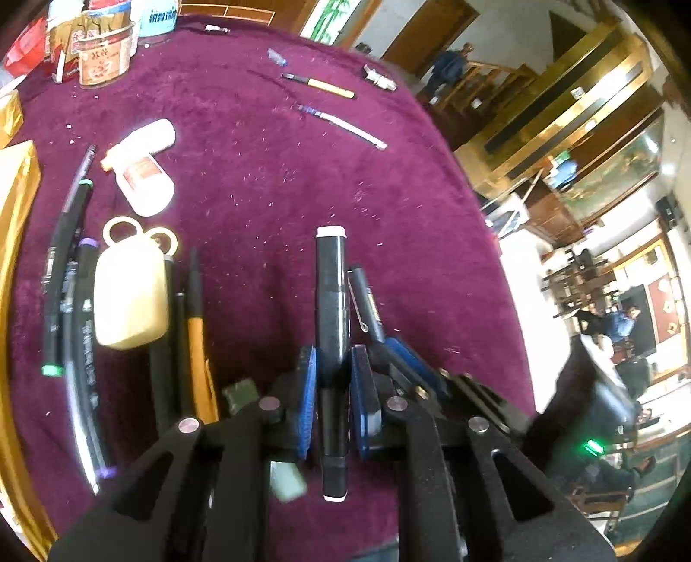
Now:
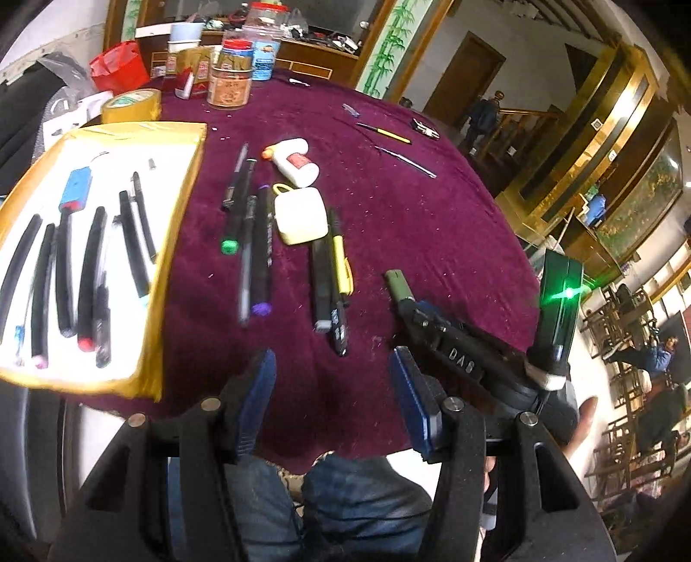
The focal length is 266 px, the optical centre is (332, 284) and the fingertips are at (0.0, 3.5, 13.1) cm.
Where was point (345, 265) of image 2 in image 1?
[206, 376]
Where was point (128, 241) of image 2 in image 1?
out of view
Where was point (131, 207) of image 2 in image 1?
out of view
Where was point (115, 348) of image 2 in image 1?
out of view
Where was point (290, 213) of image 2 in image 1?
[111, 300]
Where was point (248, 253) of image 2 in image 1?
[72, 382]
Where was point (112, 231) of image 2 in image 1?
out of view
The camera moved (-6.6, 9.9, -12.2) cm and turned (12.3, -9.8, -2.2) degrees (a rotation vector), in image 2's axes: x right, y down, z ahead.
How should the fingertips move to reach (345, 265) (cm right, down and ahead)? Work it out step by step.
Same point in image 1: (206, 376)
Lens distortion: noticeable, but triangulation still works here
Without the rotation = (206, 376) rotated by (-12.3, 9.8, 2.2) degrees = (244, 433)
Shift in y = 433 - 265 = 168 px
Pixels from centre = 433 - 284 = 149 px
Depth = (focal length × move down - pixels from centre × move ahead) / shift = (266 × 9.9 - 149 × (-12.2)) / 168 = (2633.4 - (-1817.8)) / 168 = 4451.2 / 168 = 26.5 cm
Right of the camera = (x - centre x) × depth / focal length = (345 - 332) × 26.5 / 266 = 1.3 cm
Down from the camera = (y - centre y) × depth / focal length = (265 - 284) × 26.5 / 266 = -1.9 cm
Offset = (right, down, depth) - fingertips = (1.3, -1.9, 26.5) - (0.0, 3.5, 13.1) = (1.3, -5.4, 13.4) cm
Is that point where the fingertips would close? no
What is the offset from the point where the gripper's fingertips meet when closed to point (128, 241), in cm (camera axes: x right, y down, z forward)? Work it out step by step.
Same point in image 1: out of view, so can't triangulate
Depth by eye ≈ 17.3 cm
Right of the camera ≈ -17.1 cm
Down from the camera ≈ -3.6 cm
Offset = (right, down, depth) - fingertips = (-17.1, -3.6, 17.3) - (0.0, 3.5, 13.1) = (-17.1, -7.1, 4.2) cm
Is that point where the fingertips would close? no
